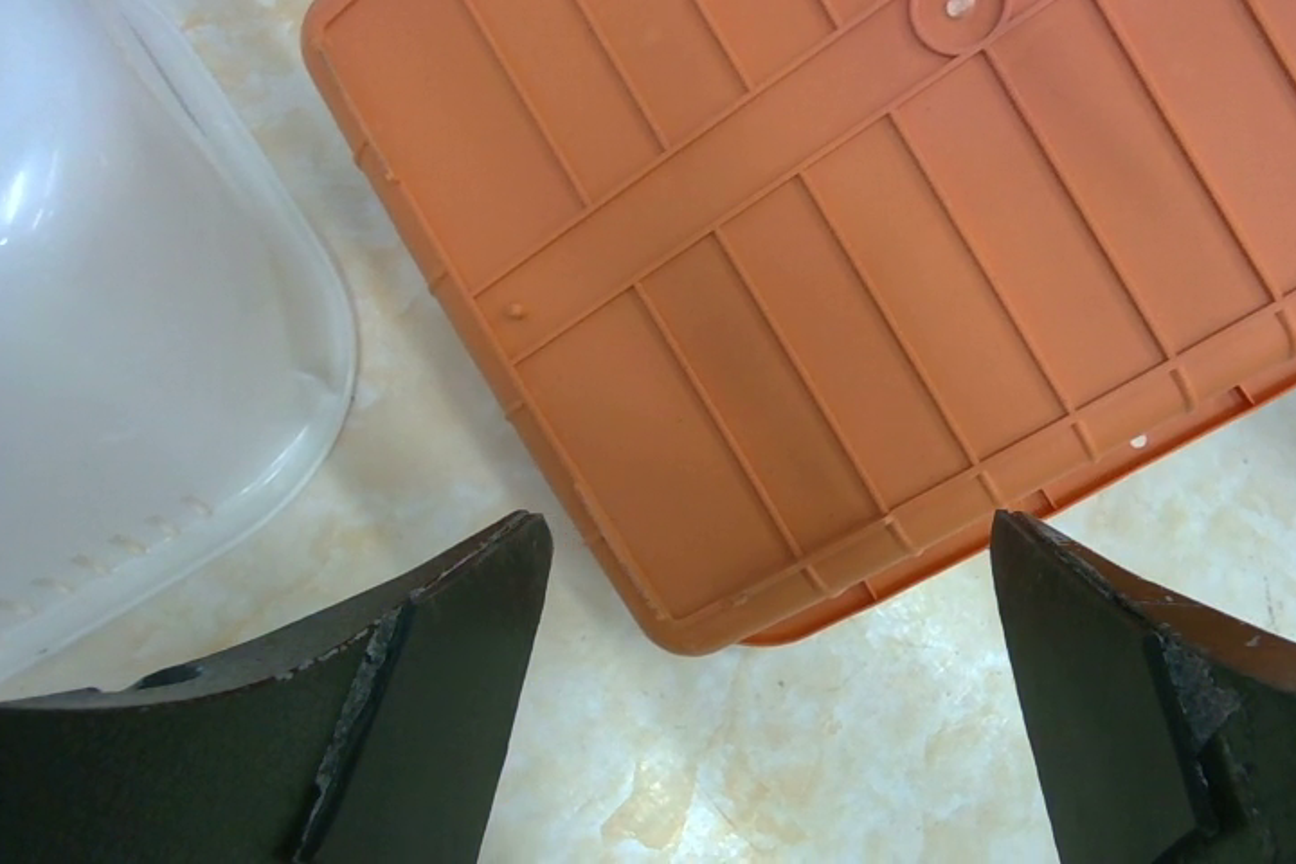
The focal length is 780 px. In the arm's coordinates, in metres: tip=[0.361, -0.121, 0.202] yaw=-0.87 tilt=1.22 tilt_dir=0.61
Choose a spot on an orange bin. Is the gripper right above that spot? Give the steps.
Orange bin: pixel (873, 260)
Where the gripper would land: (692, 598)
Error right in the image ≈ 0.035 m
Error up in the image ≈ 0.078 m
Image right, in the arm's axes = (cos(yaw), sin(yaw)) = (cos(-0.87), sin(-0.87)) = (0.645, -0.764)
Image up, in the arm's axes = (-sin(yaw), cos(yaw)) = (0.764, 0.645)
Move = error right × image right + error up × image up = 0.035 × (0.645, -0.764) + 0.078 × (0.764, 0.645) = (0.082, 0.024) m
Target = tip + move = (0.361, -0.121) + (0.082, 0.024) = (0.443, -0.097) m
Distance to move = √(0.082² + 0.024²) = 0.085 m
Lined up (within 0.02 m)? 0.085 ≥ 0.02, so no
